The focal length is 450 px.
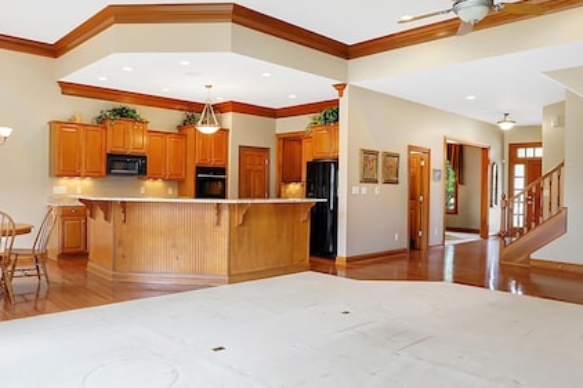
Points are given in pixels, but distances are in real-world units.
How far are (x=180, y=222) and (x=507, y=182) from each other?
371 inches

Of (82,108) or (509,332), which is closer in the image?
(509,332)

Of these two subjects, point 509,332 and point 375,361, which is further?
point 509,332

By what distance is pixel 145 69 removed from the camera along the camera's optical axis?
241 inches

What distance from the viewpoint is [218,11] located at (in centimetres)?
520

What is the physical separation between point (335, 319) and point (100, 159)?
5.33 m

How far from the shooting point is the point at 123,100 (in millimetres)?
7877

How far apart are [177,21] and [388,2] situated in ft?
8.15

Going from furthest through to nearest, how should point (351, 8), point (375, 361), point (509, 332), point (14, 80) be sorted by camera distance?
point (14, 80), point (351, 8), point (509, 332), point (375, 361)

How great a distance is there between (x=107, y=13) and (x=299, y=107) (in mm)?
4613

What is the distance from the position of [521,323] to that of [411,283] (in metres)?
1.63

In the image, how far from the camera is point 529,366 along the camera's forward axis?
9.76 ft

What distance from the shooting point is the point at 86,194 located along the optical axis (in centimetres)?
753

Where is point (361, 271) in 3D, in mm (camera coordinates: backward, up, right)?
(-6576, -1100, 985)

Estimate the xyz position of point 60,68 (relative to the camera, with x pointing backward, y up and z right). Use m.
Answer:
(-6.72, 1.97, -3.62)

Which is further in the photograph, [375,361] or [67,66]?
[67,66]

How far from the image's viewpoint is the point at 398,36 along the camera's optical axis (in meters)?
6.25

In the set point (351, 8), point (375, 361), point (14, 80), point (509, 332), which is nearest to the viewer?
point (375, 361)

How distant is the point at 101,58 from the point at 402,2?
3.76 metres

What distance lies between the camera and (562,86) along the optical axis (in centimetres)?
649

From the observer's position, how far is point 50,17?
5.51m

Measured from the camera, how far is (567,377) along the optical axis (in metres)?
2.83

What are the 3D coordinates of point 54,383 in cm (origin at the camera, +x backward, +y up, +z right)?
(-245, -105, -132)
